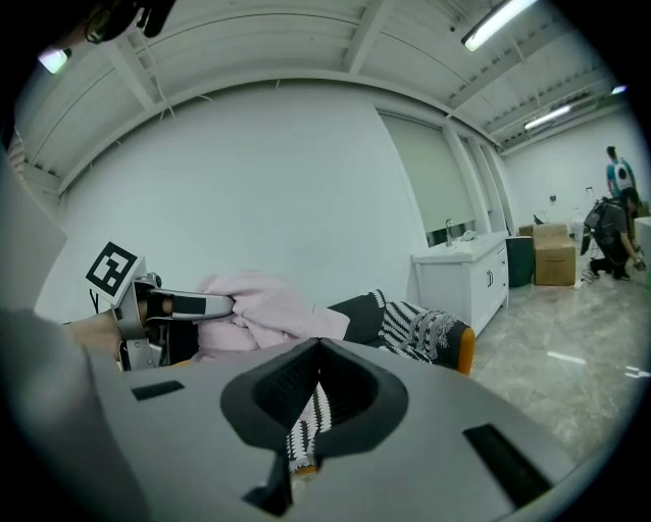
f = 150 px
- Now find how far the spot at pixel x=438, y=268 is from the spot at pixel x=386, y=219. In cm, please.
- Approximately 52.4 centimetres.
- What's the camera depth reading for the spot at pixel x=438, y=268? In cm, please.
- Roughly 94.8 centimetres.
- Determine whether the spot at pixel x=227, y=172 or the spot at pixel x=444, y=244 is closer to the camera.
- The closer one is the spot at pixel x=227, y=172.
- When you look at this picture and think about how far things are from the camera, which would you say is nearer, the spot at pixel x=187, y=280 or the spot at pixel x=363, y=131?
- The spot at pixel x=187, y=280, I think.
